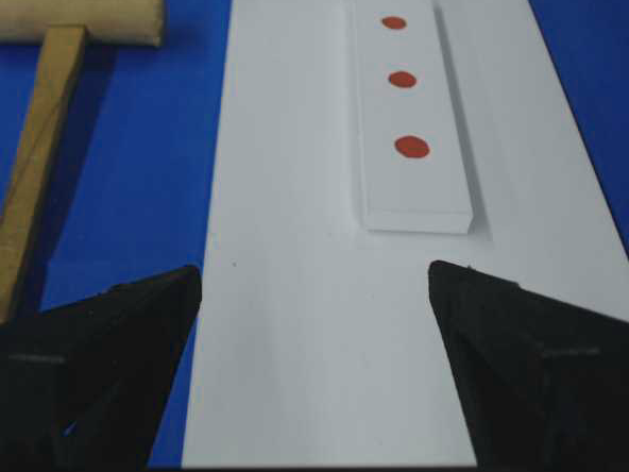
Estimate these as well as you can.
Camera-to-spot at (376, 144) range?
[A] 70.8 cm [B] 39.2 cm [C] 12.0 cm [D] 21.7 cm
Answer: [B] 39.2 cm
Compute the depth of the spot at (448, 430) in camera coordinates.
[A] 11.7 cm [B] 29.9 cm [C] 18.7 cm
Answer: [B] 29.9 cm
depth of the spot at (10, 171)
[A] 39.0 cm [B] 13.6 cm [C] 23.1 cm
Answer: [A] 39.0 cm
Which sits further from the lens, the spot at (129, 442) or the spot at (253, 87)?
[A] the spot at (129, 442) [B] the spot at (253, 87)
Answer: [B] the spot at (253, 87)
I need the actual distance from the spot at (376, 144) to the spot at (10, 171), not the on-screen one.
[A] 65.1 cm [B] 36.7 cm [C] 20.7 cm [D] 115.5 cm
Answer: [C] 20.7 cm
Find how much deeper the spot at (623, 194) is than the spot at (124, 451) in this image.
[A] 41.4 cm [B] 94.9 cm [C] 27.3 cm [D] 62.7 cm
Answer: [C] 27.3 cm
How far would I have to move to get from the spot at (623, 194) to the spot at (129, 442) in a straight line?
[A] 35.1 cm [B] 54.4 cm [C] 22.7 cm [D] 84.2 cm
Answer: [A] 35.1 cm
